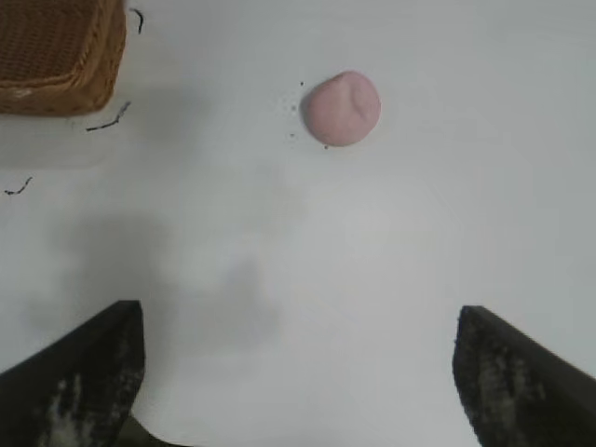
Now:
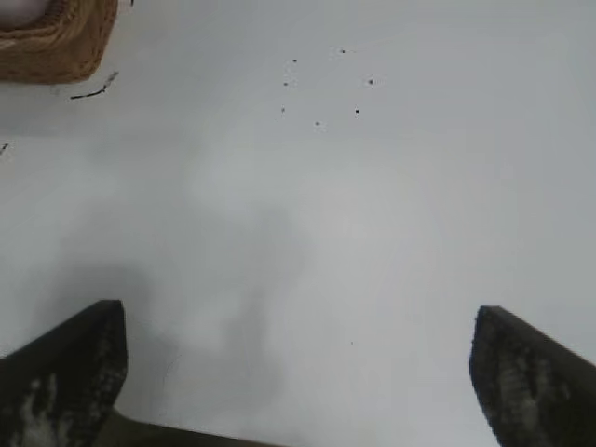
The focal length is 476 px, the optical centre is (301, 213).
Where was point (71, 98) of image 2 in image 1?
[86, 130]
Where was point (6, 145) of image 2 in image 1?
[29, 180]
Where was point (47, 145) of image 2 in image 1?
[67, 179]
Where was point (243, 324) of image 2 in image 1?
[259, 354]
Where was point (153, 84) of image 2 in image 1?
[164, 113]
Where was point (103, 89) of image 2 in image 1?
[117, 120]
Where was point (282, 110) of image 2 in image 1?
[290, 137]
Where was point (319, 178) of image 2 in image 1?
[327, 207]
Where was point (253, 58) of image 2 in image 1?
[260, 83]
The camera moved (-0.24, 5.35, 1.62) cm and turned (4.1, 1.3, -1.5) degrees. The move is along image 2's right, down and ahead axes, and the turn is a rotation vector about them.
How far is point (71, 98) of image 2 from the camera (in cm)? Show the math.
In image 1: (86, 130)
Lens distortion: small
Without the rotation = (86, 130) rotated by (-4.1, -1.3, 1.5) degrees = (77, 158)
Disparity in y = 158 - 98 = 60 px
Pixels from centre = 158 - 213 = -55 px
Depth = (focal length * move down - pixels from centre * move ahead) / disparity = (476 * 5.35 - (-55) * 1.62) / 60 = (2546.6 - (-89.1)) / 60 = 2635.7 / 60 = 43.9 cm
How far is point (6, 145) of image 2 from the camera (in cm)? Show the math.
In image 1: (29, 180)
Lens distortion: small
Without the rotation = (29, 180) rotated by (-4.1, -1.3, 1.5) degrees = (16, 207)
Disparity in y = 207 - 145 = 62 px
Pixels from centre = 207 - 213 = -6 px
Depth = (focal length * move down - pixels from centre * move ahead) / disparity = (476 * 5.35 - (-6) * 1.62) / 62 = (2546.6 - (-9.72)) / 62 = 2556.32 / 62 = 41.2 cm
